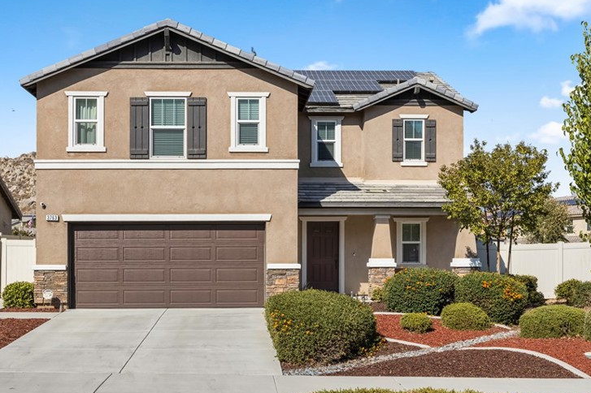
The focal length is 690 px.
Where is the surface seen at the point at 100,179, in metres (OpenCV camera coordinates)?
(-5.23, -0.47, 18.29)

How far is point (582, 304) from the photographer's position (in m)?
19.9

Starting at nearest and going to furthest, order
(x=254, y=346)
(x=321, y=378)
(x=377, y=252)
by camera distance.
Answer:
(x=321, y=378)
(x=254, y=346)
(x=377, y=252)

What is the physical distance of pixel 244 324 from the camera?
637 inches

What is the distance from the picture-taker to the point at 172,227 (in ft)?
60.8

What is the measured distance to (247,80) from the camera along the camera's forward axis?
18.8 meters

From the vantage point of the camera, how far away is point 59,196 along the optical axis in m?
18.2

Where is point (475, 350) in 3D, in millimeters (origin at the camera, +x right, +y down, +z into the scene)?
(3467, 2966, 13408)

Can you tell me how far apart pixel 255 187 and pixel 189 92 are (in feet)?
10.3

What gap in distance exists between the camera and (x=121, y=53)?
18.6 meters

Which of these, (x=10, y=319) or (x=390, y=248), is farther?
(x=390, y=248)

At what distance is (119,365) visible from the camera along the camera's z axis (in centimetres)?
1203

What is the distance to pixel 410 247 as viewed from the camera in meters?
21.9

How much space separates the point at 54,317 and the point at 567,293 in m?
14.6

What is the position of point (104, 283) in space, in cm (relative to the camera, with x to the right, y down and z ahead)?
(-518, 237, 1842)

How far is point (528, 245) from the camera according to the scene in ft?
75.1

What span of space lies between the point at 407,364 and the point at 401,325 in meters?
3.51

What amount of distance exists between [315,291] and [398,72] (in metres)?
13.9

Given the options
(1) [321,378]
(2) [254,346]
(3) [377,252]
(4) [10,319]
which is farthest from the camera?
(3) [377,252]

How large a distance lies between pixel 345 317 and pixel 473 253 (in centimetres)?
1026

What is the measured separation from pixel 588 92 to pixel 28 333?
11959 millimetres

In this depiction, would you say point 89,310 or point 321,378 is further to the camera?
point 89,310

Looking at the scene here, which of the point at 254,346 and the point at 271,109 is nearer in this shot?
the point at 254,346
